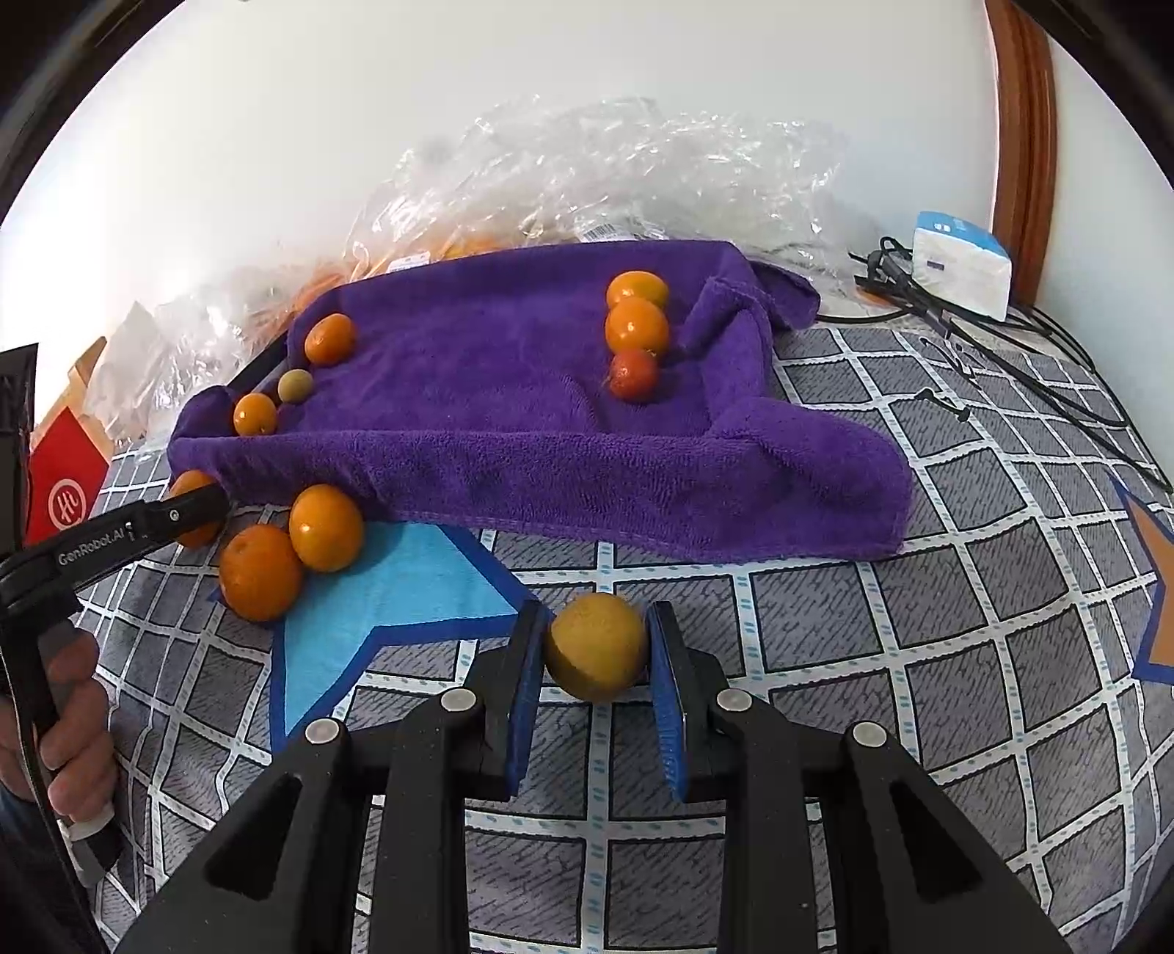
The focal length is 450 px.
Question: If the checked cloth at x=954, y=622 were picked up and set down at the dull yellow fruit at x=596, y=646, which way would it have moved across the image: left or right?
A. left
B. right
Answer: A

Question: Given a 1 cm finger opening, is the dull yellow fruit at x=596, y=646 too wide?
A. No
B. Yes
Answer: B

